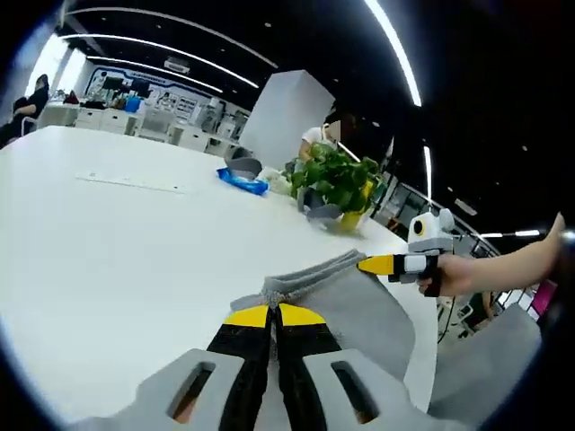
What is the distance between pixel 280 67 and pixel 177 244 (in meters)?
4.493

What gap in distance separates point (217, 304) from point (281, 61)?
4.326 meters

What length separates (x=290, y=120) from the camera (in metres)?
3.155

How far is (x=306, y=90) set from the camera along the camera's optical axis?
3.000 metres

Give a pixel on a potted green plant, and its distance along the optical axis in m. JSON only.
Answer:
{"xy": [340, 182], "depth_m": 0.620}

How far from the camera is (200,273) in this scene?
198 millimetres

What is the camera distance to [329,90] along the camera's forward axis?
332.7cm

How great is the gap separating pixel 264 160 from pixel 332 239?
2.934 meters

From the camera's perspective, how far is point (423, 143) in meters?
3.089

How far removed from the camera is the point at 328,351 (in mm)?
61

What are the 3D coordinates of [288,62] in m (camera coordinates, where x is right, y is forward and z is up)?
(0.161, 2.891, 3.173)

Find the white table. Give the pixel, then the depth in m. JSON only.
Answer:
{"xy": [135, 251], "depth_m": 0.168}

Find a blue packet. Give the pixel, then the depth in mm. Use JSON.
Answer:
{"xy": [243, 182], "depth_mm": 589}

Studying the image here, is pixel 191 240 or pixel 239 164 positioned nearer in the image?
pixel 191 240

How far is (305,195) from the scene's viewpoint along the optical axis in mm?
664

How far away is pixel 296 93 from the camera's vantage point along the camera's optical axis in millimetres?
2944

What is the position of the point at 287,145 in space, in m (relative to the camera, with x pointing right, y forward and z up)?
(0.112, 3.331, 1.361)

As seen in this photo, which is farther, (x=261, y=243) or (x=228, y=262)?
(x=261, y=243)

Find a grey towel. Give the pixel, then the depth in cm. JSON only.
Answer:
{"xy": [355, 310], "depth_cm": 16.3}

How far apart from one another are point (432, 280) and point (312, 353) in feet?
0.882

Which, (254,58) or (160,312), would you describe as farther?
(254,58)
